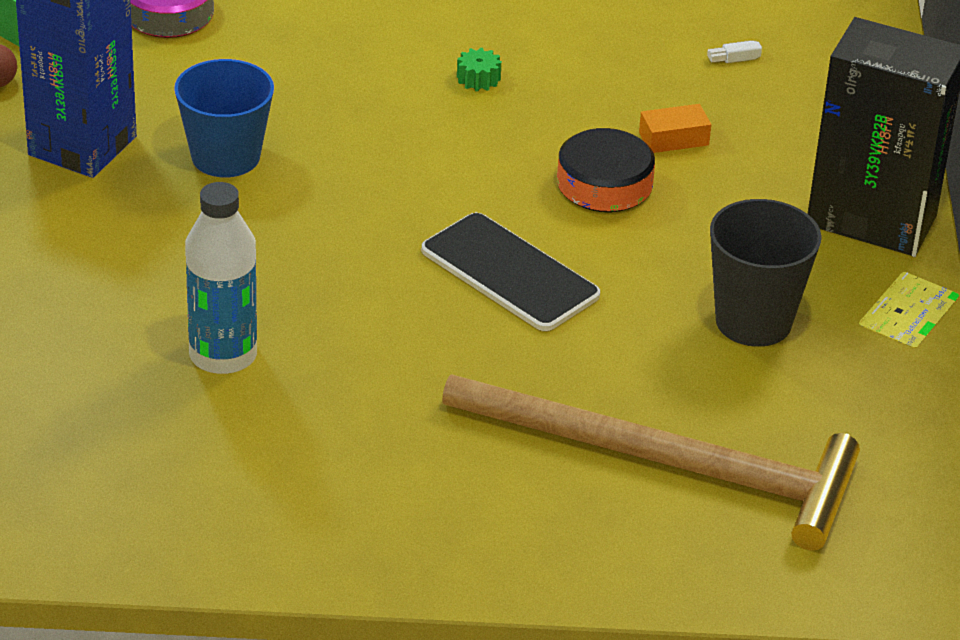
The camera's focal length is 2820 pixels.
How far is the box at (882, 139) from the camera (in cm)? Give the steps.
Real span ≈ 19.0 cm
Endpoints: (864, 241), (903, 30)
Apparent span = sqrt((903 - 864)^2 + (241 - 30)^2) = 215 px
Distance from the camera = focal length * real span / apparent span = 2820 * 19.0 / 215 = 249.2 cm
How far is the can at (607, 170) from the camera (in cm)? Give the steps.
Real span ≈ 8.4 cm
Endpoints: (557, 170), (654, 170)
Apparent span = 654 - 557 = 97 px
Distance from the camera = focal length * real span / apparent span = 2820 * 8.4 / 97 = 244.2 cm
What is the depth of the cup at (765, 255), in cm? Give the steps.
Real span ≈ 12.1 cm
Endpoints: (765, 199), (765, 345)
Apparent span = 345 - 199 = 146 px
Distance from the camera = focal length * real span / apparent span = 2820 * 12.1 / 146 = 233.7 cm
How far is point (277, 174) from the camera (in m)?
2.484
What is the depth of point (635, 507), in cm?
217.8
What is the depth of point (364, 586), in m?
2.101
